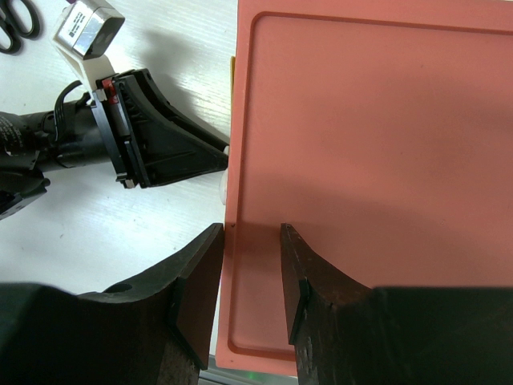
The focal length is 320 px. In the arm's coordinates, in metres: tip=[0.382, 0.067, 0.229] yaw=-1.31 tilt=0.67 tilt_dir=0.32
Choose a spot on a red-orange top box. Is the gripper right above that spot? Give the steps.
Red-orange top box: at (369, 144)
Where the gripper would land: (251, 229)
Gap right in the picture: about 0.053 m
Gap up in the picture: about 0.040 m
Picture right, in the arm's axes = (cos(yaw), sin(yaw)) = (cos(-1.31), sin(-1.31)) = (0.258, -0.966)
Picture up, in the arm's axes = (-sin(yaw), cos(yaw)) = (0.966, 0.258)
Move = gap right * picture right + gap up * picture up = 0.053 * (0.258, -0.966) + 0.040 * (0.966, 0.258) = (0.052, -0.041) m
Goal = tip + move = (0.382, 0.067) + (0.052, -0.041) = (0.434, 0.026) m
Distance to move = sqrt(0.052^2 + (-0.041)^2) = 0.066 m
Lined up (within 0.02 m)? 0.066 >= 0.02, so no
